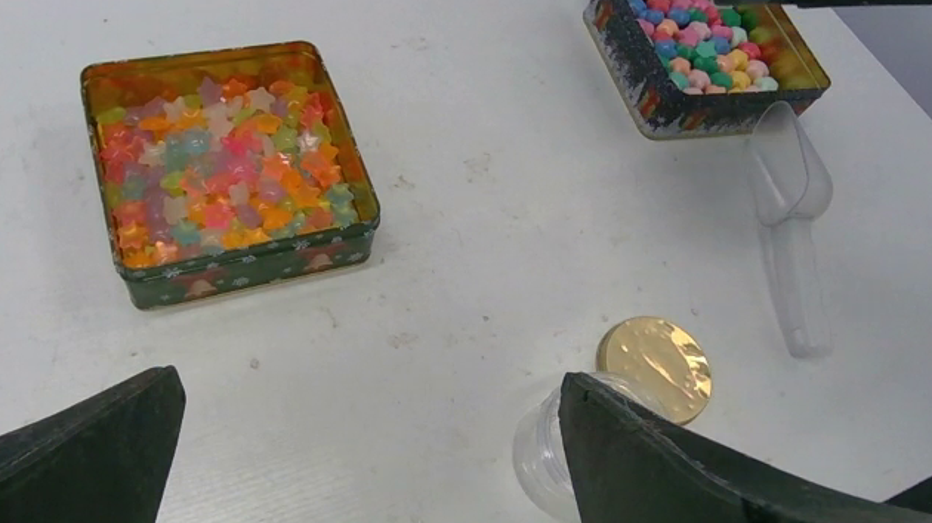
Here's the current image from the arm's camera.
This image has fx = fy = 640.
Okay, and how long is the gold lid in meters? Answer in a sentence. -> It's 0.083 meters long.
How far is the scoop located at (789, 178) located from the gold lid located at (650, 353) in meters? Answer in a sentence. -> They're about 0.216 meters apart.
